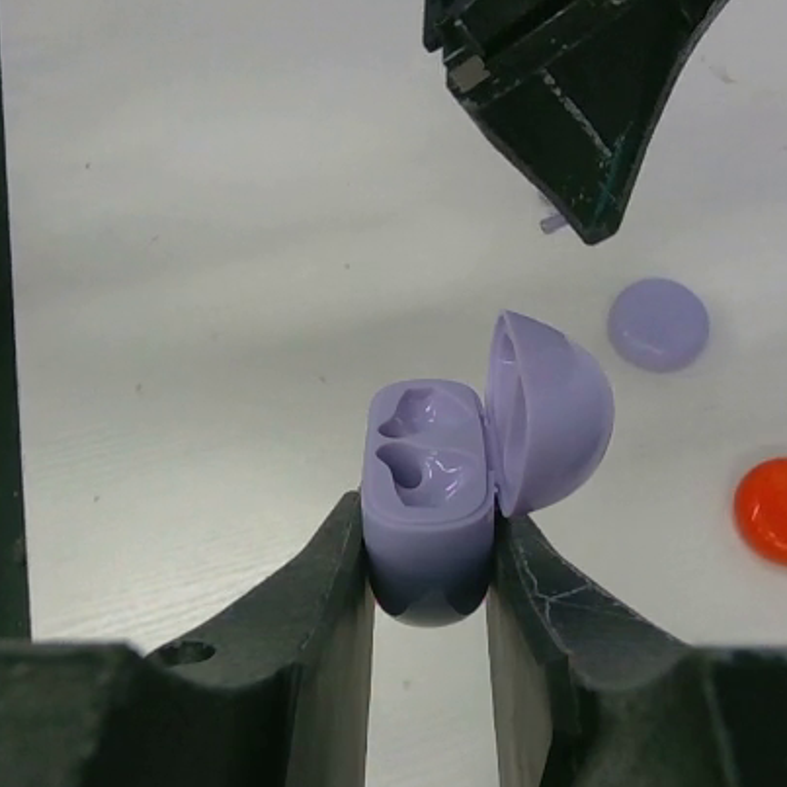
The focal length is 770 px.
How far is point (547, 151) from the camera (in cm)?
23.7
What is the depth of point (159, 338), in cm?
38.9
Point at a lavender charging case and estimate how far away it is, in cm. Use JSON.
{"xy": [450, 461], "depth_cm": 12.1}
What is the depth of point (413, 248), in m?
0.411
